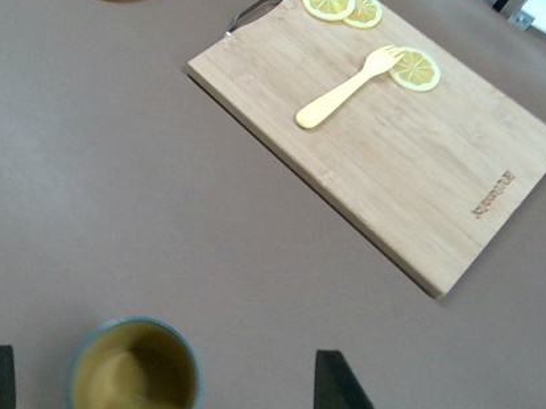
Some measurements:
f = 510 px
Q1. If a hand at the photo's centre reaches for the cup, does it go right or left?
A1. left

Q2. Assuming x increases rightward, does the cutting board @ [433, 168] have a smaller x-coordinate than the image's centre pixel?
A2. no

Q3. To tow the cutting board @ [433, 168] further from the centre of the photo, which side of it should the rope be tied to, left or right?
A3. right

Q4. Is a leftward sweep from the image centre the one that risks meeting the cup?
A4. yes

